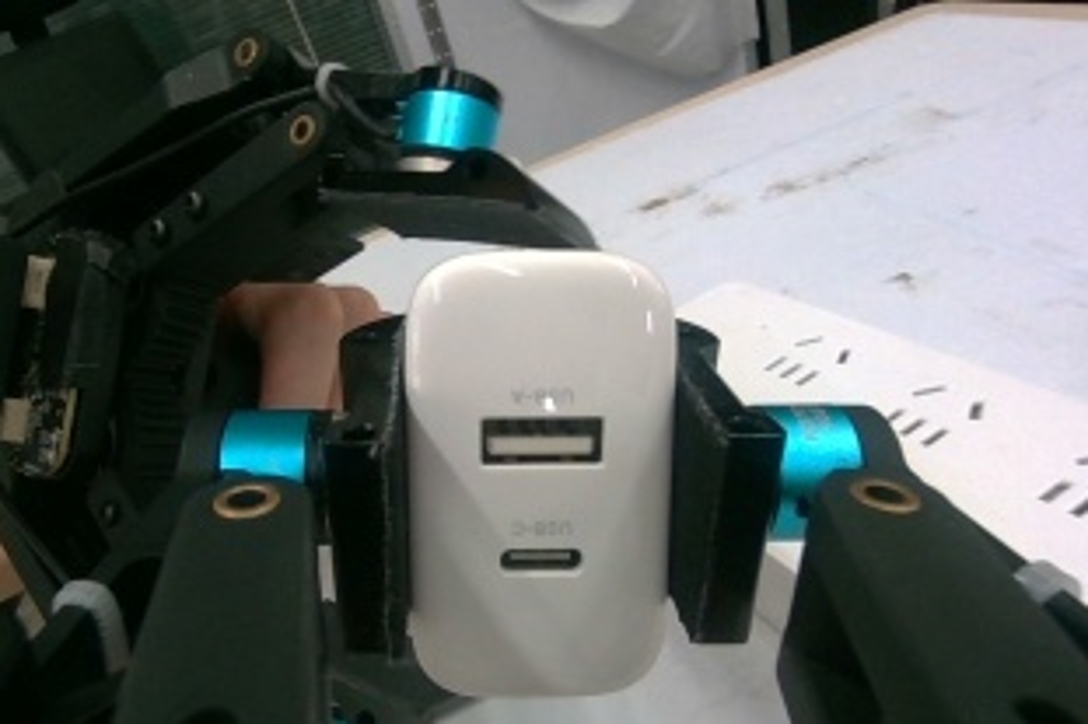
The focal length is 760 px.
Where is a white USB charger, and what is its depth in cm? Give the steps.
Position in the image: (537, 470)
Endpoints: (542, 253), (542, 694)
Apparent span = 694 − 253 = 441 px
True span ≈ 5.7 cm
Distance = focal length × true span / apparent span = 760 × 5.7 / 441 = 9.8 cm
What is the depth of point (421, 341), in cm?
9.6
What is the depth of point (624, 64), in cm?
167.0
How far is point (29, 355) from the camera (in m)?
0.143
